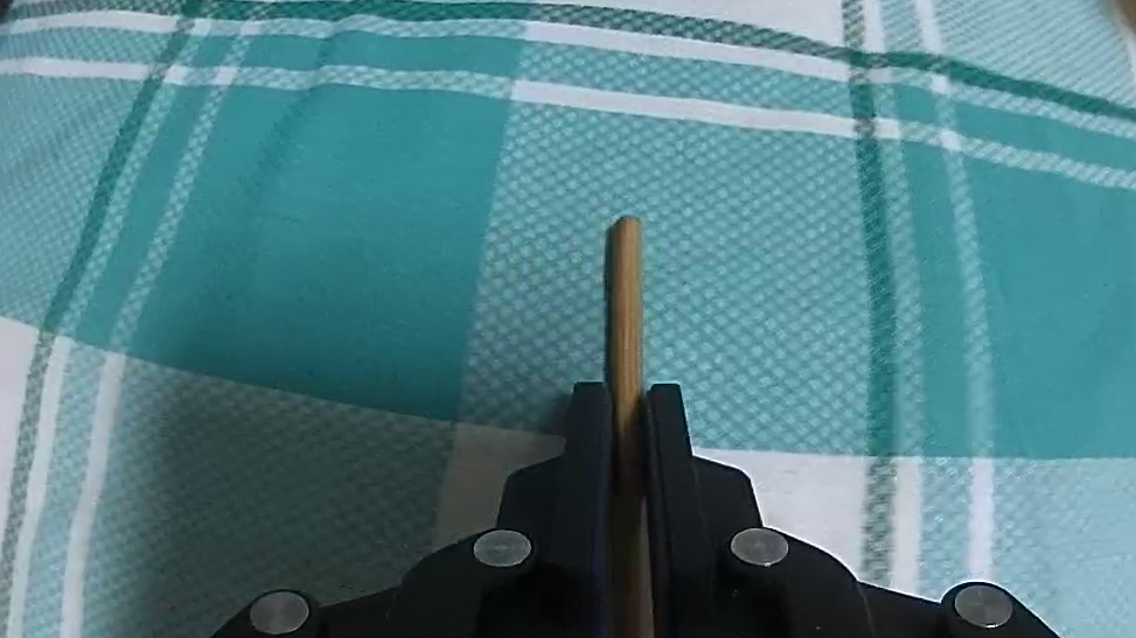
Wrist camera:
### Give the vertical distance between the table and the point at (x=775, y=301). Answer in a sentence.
Its height is 0.000 m.

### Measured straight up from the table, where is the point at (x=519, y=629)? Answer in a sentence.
Its height is 0.045 m.

